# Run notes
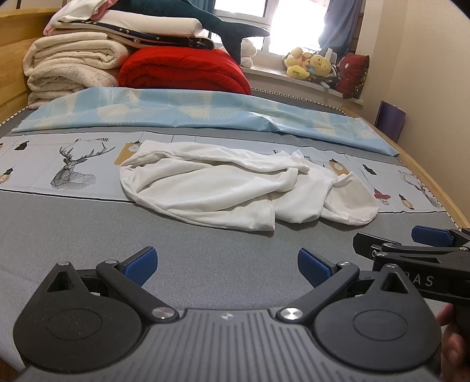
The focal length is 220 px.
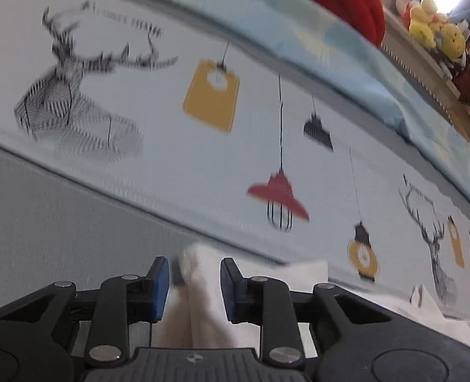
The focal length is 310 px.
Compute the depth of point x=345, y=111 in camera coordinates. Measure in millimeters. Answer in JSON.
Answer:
{"estimate_mm": 513}
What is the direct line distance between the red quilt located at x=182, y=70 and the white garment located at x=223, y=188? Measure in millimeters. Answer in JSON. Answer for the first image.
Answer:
{"estimate_mm": 590}
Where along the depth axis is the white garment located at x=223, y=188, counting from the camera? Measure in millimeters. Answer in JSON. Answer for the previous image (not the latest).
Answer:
{"estimate_mm": 411}
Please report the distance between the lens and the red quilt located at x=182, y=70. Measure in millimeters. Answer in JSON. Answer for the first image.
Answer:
{"estimate_mm": 729}
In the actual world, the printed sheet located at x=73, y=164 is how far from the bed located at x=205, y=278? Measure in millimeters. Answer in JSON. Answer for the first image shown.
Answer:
{"estimate_mm": 429}
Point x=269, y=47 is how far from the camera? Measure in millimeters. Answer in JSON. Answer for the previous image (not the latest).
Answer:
{"estimate_mm": 1793}
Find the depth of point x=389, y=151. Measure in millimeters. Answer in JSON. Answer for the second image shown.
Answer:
{"estimate_mm": 537}
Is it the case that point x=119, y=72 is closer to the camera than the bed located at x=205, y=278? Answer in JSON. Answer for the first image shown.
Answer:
{"estimate": false}
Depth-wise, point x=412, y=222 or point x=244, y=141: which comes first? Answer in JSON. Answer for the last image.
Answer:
{"estimate": "point x=244, y=141"}
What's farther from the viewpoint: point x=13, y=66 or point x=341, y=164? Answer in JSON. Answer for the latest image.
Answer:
{"estimate": "point x=341, y=164"}
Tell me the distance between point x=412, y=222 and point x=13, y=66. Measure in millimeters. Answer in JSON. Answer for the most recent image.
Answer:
{"estimate_mm": 589}
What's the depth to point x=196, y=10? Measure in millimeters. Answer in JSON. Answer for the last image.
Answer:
{"estimate_mm": 428}
